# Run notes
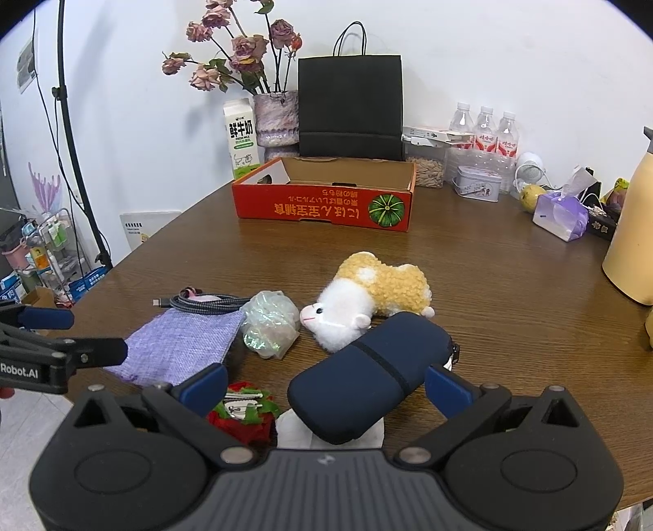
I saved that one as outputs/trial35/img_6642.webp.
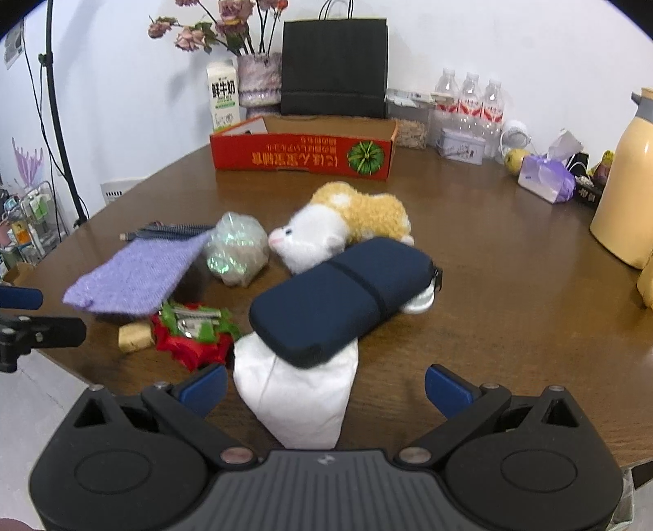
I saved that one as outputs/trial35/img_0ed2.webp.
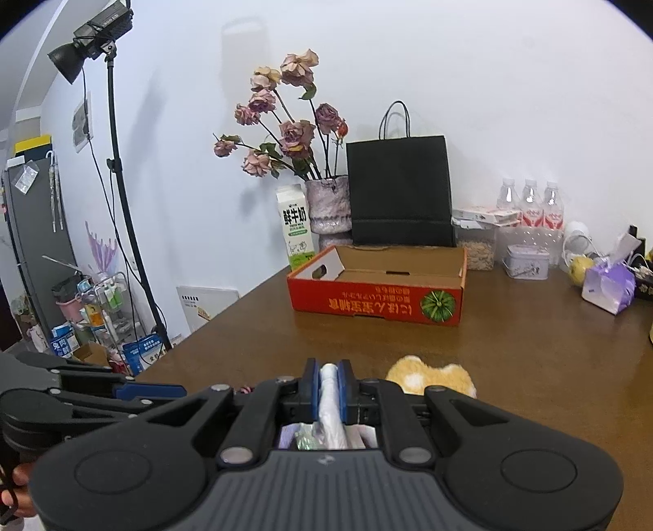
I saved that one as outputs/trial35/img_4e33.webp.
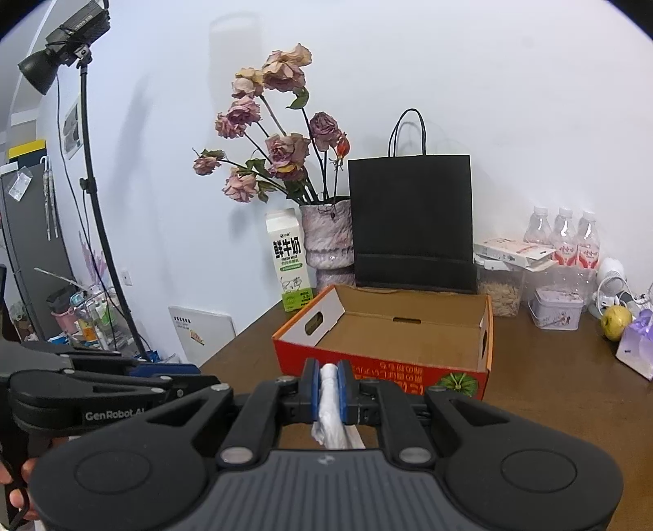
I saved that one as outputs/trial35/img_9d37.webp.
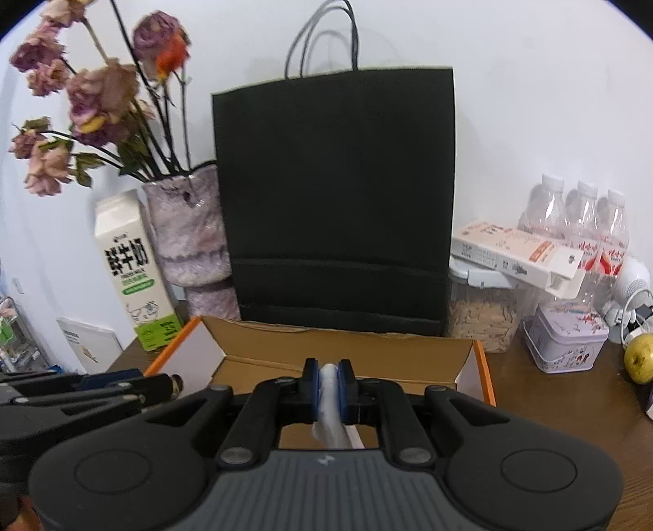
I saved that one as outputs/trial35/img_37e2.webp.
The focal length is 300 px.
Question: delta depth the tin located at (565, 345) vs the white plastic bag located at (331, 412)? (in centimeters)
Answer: 18.2 cm

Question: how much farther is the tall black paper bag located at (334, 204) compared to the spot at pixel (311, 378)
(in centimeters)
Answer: 18.8 cm

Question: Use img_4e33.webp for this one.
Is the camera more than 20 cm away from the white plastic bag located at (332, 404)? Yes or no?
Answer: no

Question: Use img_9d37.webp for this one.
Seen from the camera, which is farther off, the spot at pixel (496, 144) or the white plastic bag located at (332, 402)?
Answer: the spot at pixel (496, 144)

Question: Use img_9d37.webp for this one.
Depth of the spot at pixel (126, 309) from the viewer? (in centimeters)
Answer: 76.0 cm

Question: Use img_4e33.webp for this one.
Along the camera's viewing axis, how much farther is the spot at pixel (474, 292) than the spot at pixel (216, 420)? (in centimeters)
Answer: 50.7 cm

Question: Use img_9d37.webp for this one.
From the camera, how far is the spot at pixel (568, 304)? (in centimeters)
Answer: 45.2 cm

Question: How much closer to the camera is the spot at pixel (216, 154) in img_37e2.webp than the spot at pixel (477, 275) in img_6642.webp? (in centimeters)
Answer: 9.4 cm

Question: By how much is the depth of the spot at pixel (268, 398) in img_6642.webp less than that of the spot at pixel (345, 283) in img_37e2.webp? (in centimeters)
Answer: 10.2 cm

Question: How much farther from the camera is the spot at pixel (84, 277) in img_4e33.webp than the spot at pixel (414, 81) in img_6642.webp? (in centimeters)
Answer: 123.7 cm

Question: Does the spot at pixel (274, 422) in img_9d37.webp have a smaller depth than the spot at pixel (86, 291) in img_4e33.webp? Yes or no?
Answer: yes

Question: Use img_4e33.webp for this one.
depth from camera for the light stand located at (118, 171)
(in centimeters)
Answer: 71.0 cm

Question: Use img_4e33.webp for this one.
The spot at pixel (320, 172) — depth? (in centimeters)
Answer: 78.2 cm

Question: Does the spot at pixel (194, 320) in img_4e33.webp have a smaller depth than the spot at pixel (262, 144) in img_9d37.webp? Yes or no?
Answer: no

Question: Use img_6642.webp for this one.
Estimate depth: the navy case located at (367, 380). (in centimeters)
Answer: 22.0 cm

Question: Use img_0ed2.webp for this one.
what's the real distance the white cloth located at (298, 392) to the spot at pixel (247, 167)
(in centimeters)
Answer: 45.6 cm

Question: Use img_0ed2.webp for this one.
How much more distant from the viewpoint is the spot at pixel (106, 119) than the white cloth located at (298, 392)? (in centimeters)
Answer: 66.4 cm

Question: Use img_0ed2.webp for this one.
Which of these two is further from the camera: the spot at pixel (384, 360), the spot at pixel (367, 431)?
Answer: the spot at pixel (384, 360)

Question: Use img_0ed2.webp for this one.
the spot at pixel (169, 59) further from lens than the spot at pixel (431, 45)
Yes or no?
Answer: yes

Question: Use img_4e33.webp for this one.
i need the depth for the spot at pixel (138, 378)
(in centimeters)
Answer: 44.7 cm

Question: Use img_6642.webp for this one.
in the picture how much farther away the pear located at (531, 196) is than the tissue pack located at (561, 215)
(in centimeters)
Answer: 7.9 cm

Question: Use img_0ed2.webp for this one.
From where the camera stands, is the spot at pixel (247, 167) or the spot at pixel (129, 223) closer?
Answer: the spot at pixel (129, 223)

